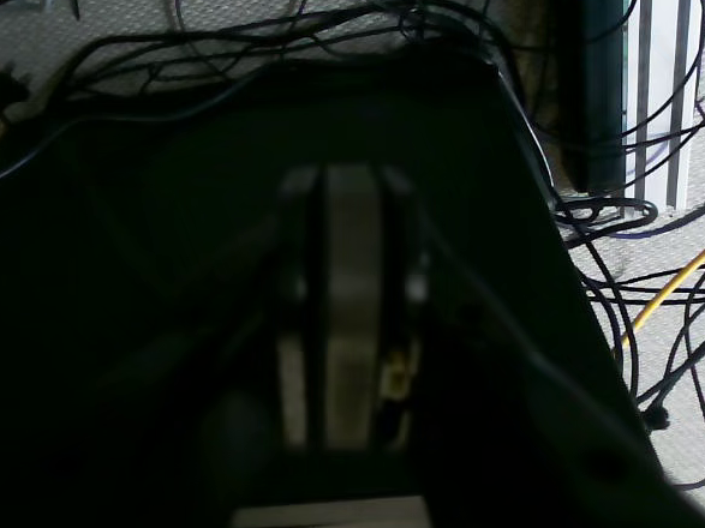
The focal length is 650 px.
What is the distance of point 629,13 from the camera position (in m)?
0.59

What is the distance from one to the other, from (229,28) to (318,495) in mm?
515

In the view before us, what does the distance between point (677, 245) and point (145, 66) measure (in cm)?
63.5

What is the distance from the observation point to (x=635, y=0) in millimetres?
578

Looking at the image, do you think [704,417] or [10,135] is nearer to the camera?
[10,135]

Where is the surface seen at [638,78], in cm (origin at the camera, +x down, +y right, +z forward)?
(-17.7, 27.3, 62.4)

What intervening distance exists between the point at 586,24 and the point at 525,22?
0.187ft

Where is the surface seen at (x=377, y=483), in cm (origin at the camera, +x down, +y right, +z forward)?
(7.9, 0.9, 23.6)

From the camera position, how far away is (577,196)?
0.71m

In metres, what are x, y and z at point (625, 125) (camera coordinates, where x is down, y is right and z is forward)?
(-0.139, 0.272, 0.654)

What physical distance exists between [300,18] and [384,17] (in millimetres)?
81

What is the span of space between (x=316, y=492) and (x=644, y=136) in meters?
0.56

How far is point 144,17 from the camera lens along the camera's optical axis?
62.7 centimetres

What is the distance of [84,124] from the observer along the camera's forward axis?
1.895 ft

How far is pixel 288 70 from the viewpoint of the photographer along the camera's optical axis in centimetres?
65.1

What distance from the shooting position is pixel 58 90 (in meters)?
0.68

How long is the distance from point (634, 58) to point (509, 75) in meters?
0.12

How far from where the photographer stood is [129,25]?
0.63m

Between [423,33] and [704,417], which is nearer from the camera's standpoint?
[423,33]

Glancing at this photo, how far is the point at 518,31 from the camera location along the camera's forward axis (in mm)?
630

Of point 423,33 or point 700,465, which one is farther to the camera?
point 700,465
